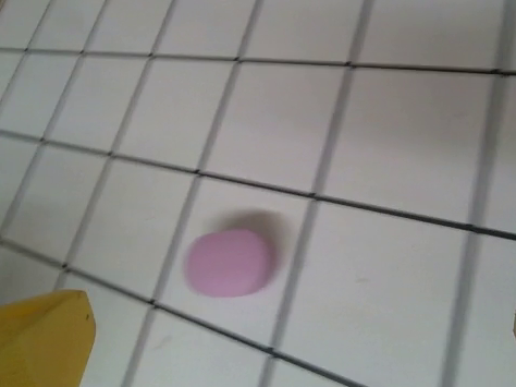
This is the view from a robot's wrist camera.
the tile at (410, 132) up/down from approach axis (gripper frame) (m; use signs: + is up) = -0.039
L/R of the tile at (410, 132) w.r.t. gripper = right
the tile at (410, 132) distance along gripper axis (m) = 0.186
